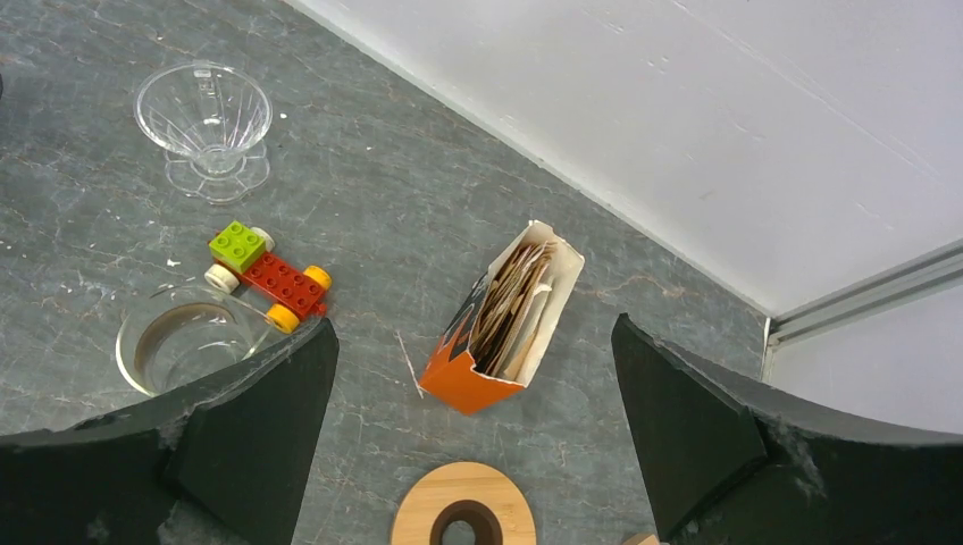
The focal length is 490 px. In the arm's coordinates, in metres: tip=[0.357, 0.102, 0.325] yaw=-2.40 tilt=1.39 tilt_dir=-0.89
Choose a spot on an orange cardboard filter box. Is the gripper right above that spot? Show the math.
Orange cardboard filter box: pixel (462, 386)
Going straight down, the gripper lands at: (360, 462)
Error right in the image ≈ 0.066 m
Error up in the image ≈ 0.050 m
Image right, in the arm's axes = (cos(yaw), sin(yaw)) = (cos(-2.40), sin(-2.40)) = (-0.737, -0.675)
Image up, in the arm's axes = (-sin(yaw), cos(yaw)) = (0.675, -0.737)
Move = error right × image right + error up × image up = 0.066 × (-0.737, -0.675) + 0.050 × (0.675, -0.737) = (-0.015, -0.081) m
New position = tip + move = (0.357, 0.102) + (-0.015, -0.081) = (0.342, 0.021) m
Distance to move = √((-0.015)² + (-0.081)²) = 0.082 m
Lined up (within 0.02 m)? 0.082 ≥ 0.02, so no
